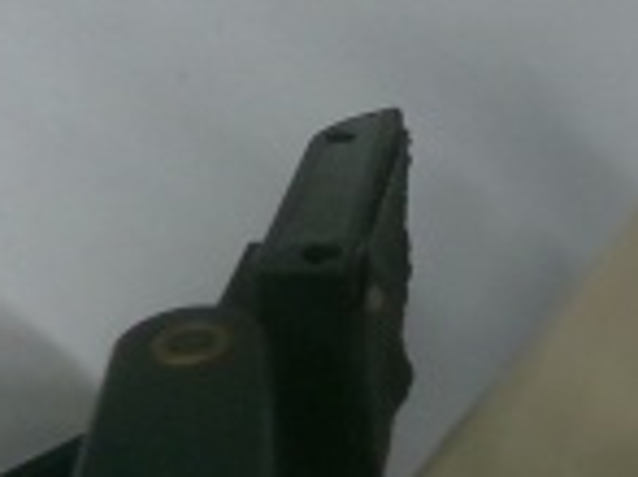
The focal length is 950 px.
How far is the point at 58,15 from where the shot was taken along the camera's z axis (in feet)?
0.536

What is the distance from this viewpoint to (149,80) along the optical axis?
15.9cm

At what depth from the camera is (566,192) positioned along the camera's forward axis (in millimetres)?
151

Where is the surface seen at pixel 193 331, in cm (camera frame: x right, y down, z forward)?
(-1.0, 0.7, 7.9)

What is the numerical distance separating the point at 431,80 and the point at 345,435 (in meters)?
0.088

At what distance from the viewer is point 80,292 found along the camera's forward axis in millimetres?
148

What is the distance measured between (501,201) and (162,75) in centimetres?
6.0

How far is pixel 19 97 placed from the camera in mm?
158

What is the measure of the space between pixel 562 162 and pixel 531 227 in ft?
0.042

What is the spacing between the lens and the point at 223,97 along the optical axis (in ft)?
0.518

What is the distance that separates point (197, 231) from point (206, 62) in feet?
0.098

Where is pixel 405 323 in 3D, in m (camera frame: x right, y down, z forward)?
(0.014, 0.013, 0.145)

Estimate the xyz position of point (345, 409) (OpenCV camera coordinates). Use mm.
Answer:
(3, 15, 83)

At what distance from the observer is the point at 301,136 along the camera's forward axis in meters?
0.155

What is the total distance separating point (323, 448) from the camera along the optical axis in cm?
8.5

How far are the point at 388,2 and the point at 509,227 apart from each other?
46 millimetres

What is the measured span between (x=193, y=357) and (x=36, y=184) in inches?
3.41

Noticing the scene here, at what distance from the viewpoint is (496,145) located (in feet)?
0.507
